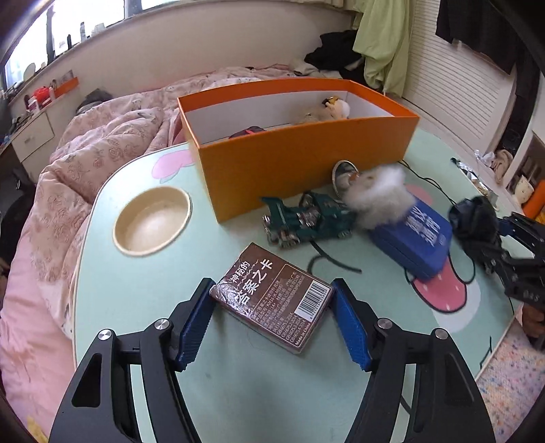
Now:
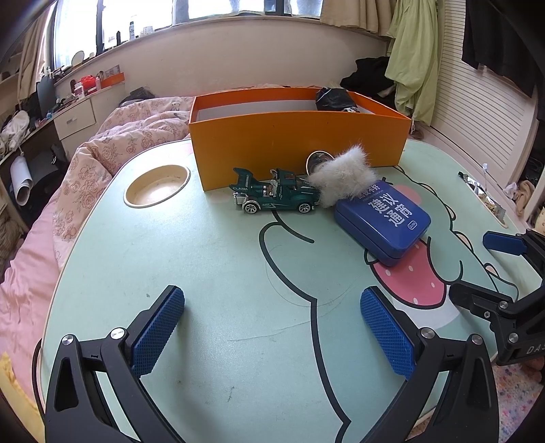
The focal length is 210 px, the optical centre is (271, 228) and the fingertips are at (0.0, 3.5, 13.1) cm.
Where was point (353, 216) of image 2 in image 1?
[396, 241]
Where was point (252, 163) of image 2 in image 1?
[273, 185]
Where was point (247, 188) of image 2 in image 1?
[284, 223]
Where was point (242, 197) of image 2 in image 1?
[276, 232]
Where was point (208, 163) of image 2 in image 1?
[223, 191]
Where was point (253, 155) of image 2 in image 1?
[274, 176]
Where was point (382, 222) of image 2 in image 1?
[421, 243]
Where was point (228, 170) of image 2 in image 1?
[246, 196]
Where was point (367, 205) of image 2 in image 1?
[405, 226]
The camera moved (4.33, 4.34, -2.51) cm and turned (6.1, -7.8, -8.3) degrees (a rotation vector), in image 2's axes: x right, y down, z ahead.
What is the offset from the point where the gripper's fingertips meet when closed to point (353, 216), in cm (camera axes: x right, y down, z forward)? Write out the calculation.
Same point in image 1: (396, 241)
Lens distortion: too large to triangulate
Depth by eye: about 13.7 cm
Right of the camera: about 5.6 cm
Down from the camera: about -0.8 cm
From the fingertips = (right, down, depth) - fingertips = (5.6, -0.8, 13.7) - (0.0, 3.5, 13.1) = (5.6, -4.3, 0.6) cm
Is that point where the fingertips would close? no
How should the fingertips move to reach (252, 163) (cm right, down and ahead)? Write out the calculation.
Same point in image 1: (273, 185)
Lens distortion: small
Without the rotation = (273, 185) rotated by (-6.1, 7.8, 8.3) degrees = (306, 210)
Parallax in x = 306 - 252 = 54 px
Pixels from centre = 306 - 271 = 35 px
Depth = (focal length * move right - pixels from centre * move ahead) / parallax = (210 * 4.33 - 35 * (-2.51)) / 54 = (909.3 - (-87.85)) / 54 = 997.15 / 54 = 18.5 cm
Right of the camera: about -1.8 cm
Down from the camera: about -5.9 cm
From the fingertips = (right, down, depth) - fingertips = (-1.8, -5.9, 18.5) - (0.0, 3.5, 13.1) = (-1.8, -9.4, 5.4) cm
Is that point where the fingertips would close? no
